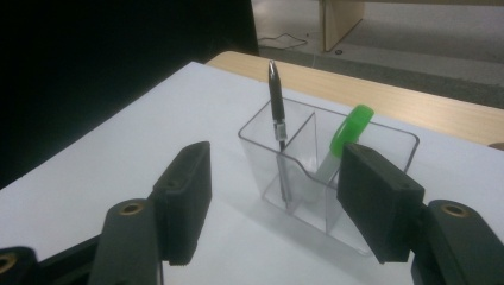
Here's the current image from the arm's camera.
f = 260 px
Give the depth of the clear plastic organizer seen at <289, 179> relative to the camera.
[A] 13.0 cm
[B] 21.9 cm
B
